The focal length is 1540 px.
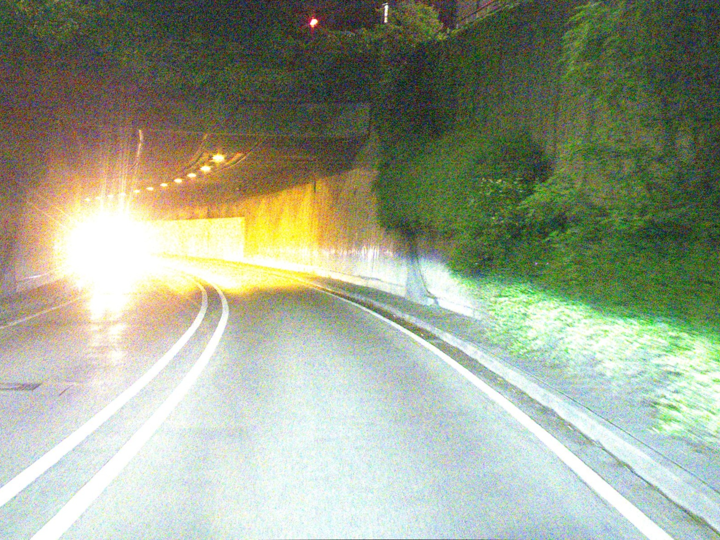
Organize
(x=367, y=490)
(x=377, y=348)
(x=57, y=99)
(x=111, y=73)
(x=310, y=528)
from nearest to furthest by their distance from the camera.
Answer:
1. (x=310, y=528)
2. (x=367, y=490)
3. (x=377, y=348)
4. (x=57, y=99)
5. (x=111, y=73)

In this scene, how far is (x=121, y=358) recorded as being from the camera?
19.0 m

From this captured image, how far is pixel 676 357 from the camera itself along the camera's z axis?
12.1 m

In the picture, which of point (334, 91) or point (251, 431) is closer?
point (251, 431)

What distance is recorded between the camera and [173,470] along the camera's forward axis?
33.1ft

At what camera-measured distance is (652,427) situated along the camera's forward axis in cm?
1198

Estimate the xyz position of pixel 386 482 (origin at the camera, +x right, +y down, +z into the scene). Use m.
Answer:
(0.17, 1.33, 9.75)

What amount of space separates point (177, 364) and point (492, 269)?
5.67 metres

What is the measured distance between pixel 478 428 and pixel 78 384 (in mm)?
4776

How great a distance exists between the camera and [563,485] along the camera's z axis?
9682mm

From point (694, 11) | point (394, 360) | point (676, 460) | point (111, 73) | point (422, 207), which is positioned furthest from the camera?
point (111, 73)

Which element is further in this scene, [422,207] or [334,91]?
[334,91]

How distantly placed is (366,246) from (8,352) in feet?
103

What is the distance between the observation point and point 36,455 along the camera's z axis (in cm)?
1048

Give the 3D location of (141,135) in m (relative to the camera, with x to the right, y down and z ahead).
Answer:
(-7.84, -4.77, 55.27)

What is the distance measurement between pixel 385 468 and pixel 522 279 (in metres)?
10.9

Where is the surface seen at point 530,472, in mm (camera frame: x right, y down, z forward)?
(1137, 1340, 10247)

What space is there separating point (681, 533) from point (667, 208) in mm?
6754

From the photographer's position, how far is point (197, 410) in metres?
13.5

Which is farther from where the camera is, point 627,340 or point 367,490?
point 627,340

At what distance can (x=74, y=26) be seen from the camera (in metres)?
42.1

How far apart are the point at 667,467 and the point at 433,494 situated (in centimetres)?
162

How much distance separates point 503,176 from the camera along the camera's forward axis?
25398mm
